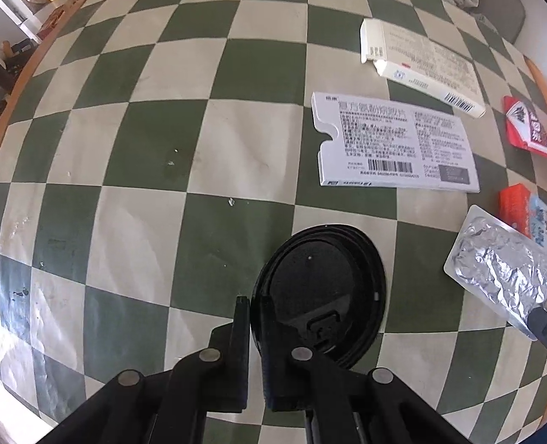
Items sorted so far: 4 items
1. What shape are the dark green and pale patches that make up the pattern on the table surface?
They are squares, arranged like a checkerboard.
2. Between the spot at column 410, row 423 and the tablecloth seen at column 148, row 167, how far is it?
approximately 22.8 cm
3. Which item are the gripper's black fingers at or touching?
The black plastic lid.
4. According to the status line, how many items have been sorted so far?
4 items
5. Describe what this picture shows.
A black gripper reaches to a black lid on a green and cream checkered surface, with a white printed card, a small white box, a shiny silver item and some red items nearby.
